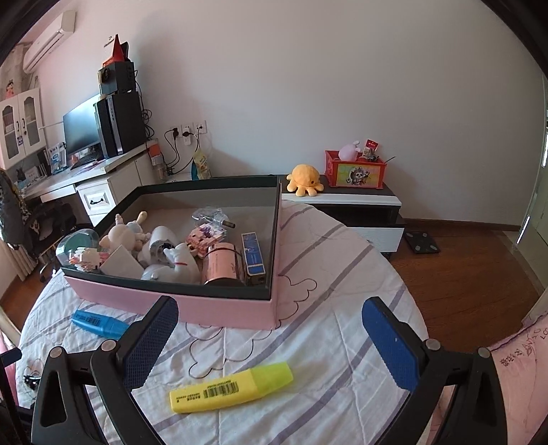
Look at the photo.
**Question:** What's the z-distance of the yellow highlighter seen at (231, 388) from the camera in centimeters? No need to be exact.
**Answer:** The yellow highlighter seen at (231, 388) sits about 13 cm away.

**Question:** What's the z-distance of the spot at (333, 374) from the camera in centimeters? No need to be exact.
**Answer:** The spot at (333, 374) sits about 15 cm away.

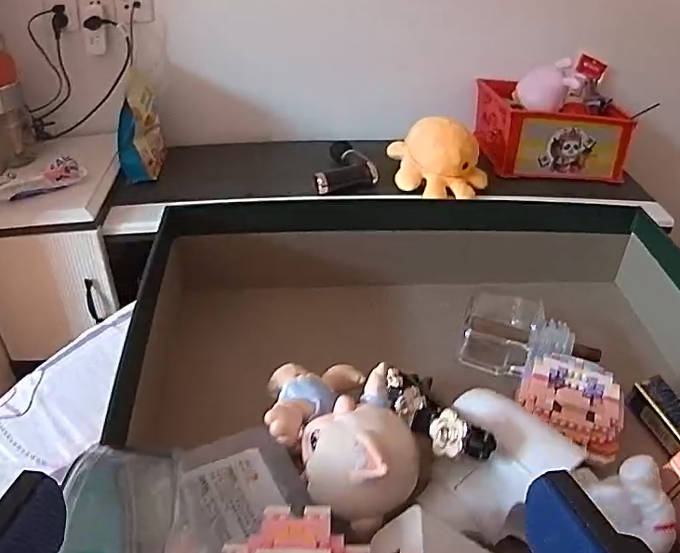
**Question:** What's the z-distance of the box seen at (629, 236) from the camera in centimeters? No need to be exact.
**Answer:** The box seen at (629, 236) sits about 33 cm away.

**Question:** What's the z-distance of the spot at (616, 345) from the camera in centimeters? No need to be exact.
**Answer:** The spot at (616, 345) sits about 30 cm away.

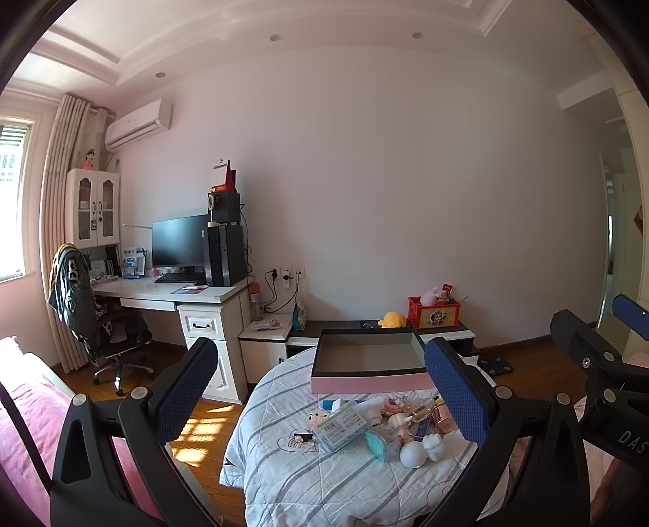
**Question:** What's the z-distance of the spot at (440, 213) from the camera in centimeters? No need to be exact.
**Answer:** The spot at (440, 213) sits about 162 cm away.

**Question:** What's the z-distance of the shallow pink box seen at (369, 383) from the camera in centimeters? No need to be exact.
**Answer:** The shallow pink box seen at (369, 383) sits about 49 cm away.

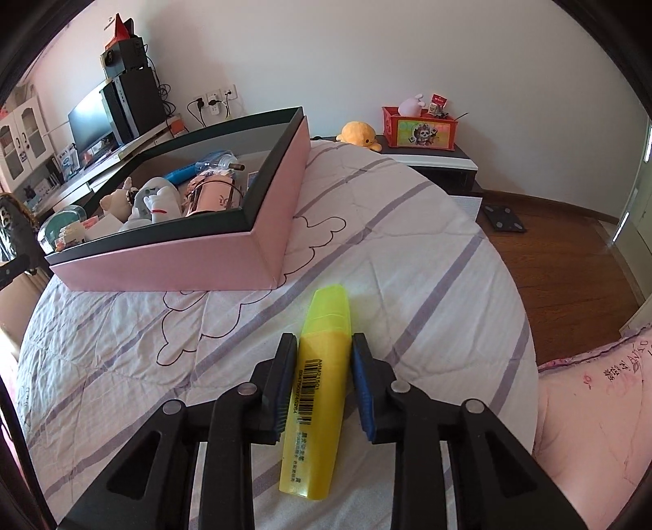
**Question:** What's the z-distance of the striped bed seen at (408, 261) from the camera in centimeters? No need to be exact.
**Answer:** The striped bed seen at (408, 261) sits about 15 cm away.

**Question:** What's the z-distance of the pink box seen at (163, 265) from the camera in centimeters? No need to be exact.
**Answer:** The pink box seen at (163, 265) sits about 14 cm away.

